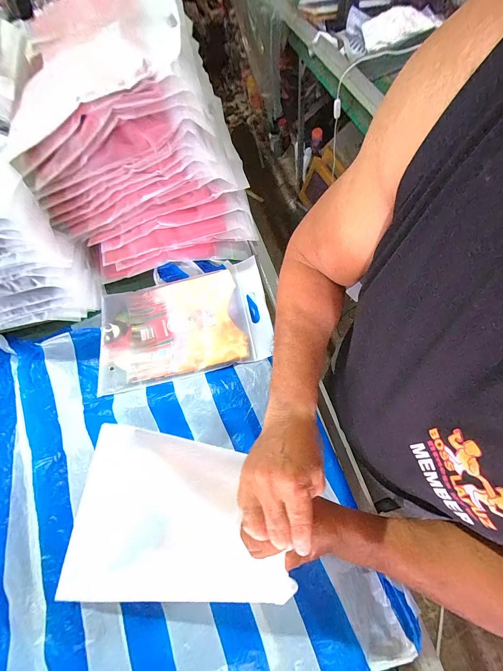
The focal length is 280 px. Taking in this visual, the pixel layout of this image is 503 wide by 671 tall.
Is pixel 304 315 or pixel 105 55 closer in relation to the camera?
pixel 304 315

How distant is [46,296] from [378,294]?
0.614 m

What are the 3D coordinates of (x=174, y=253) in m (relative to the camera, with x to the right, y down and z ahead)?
(-0.172, -0.183, 0.670)

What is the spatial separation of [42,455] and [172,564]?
336mm

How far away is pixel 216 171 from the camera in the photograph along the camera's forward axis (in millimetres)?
564

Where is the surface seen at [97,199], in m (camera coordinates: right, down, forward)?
(-0.287, -0.255, 0.569)

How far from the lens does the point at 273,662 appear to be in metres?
0.337

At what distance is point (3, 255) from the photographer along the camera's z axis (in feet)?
1.693

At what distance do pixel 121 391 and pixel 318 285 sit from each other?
0.434 metres

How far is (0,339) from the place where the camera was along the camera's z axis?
2.085ft

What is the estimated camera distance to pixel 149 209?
600 mm

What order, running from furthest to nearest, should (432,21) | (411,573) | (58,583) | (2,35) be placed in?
(432,21) > (2,35) > (58,583) > (411,573)

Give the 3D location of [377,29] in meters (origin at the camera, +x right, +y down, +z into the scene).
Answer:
(0.466, -1.105, 1.055)

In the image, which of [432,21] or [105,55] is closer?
[105,55]

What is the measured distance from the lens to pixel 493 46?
0.153 metres

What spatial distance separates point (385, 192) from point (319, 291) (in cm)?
13.7

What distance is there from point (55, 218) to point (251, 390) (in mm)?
500

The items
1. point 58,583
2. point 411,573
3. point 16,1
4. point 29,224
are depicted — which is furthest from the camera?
point 16,1

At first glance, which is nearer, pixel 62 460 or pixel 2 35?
pixel 62 460

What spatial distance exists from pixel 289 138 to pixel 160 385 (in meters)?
2.619

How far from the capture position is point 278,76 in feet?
6.022

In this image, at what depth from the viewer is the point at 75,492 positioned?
48.4 centimetres

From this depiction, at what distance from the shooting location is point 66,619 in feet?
1.322
